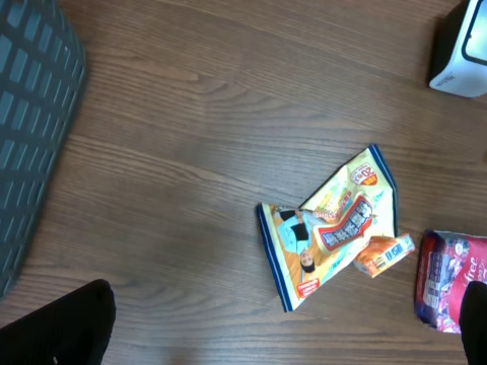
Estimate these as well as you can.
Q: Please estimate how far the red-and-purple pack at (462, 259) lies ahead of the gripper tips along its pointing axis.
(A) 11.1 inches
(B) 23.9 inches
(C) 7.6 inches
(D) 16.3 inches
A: A
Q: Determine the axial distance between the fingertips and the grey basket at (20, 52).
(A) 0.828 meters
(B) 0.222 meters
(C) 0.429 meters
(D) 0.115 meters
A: B
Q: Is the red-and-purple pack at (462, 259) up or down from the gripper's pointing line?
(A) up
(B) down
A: B
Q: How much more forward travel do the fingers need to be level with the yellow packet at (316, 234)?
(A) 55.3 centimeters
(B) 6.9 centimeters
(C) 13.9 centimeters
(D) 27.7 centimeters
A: D
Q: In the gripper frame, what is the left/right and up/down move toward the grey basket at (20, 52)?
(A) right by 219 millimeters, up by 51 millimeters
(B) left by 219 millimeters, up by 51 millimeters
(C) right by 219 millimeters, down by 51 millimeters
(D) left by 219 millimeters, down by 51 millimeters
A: B
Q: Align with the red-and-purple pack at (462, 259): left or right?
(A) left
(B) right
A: B
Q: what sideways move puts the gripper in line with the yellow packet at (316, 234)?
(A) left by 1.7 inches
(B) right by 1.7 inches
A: B
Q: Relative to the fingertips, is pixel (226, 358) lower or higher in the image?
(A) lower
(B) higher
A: A
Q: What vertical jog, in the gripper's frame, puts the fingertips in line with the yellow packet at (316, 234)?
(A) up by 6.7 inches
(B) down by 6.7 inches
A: B
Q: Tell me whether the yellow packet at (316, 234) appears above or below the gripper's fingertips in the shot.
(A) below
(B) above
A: B
